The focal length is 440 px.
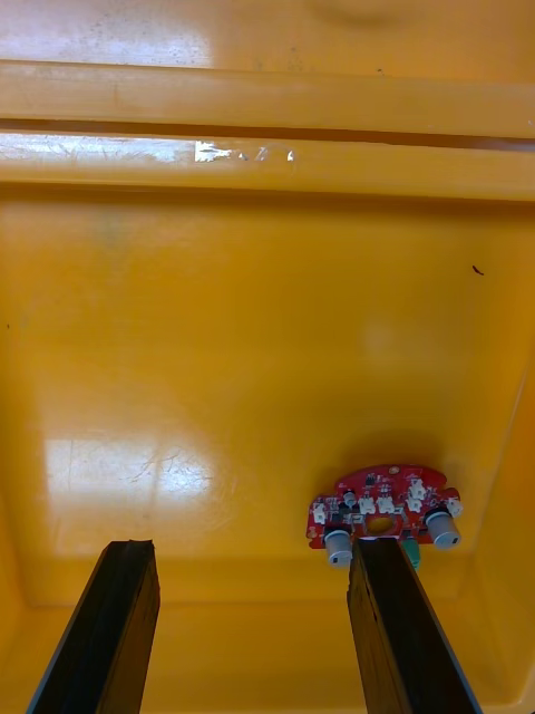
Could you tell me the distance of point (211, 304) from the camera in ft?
0.724

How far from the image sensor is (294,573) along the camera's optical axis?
0.292m

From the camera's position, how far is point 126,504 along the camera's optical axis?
265 millimetres

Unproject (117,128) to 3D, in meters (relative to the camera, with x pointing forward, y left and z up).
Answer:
(0.134, 0.043, 0.067)

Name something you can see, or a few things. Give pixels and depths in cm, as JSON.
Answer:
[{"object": "glossy yellow bin", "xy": [223, 334], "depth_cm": 22.7}]

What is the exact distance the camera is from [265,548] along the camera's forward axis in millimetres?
282

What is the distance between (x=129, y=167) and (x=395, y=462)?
0.215 meters

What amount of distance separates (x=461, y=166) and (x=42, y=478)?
26.2 cm

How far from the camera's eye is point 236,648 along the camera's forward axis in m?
0.283

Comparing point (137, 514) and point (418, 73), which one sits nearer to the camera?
point (418, 73)

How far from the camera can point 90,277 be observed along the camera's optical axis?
21.3 cm

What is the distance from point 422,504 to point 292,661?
134mm

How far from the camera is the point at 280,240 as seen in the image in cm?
21.1

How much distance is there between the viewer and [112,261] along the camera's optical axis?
0.211 m

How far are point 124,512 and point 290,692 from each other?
151 millimetres

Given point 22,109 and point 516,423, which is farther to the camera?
point 516,423

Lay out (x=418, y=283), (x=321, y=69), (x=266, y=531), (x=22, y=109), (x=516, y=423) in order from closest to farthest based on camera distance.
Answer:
(x=22, y=109)
(x=321, y=69)
(x=418, y=283)
(x=516, y=423)
(x=266, y=531)

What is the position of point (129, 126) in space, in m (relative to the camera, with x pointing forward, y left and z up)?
(0.134, 0.039, 0.068)
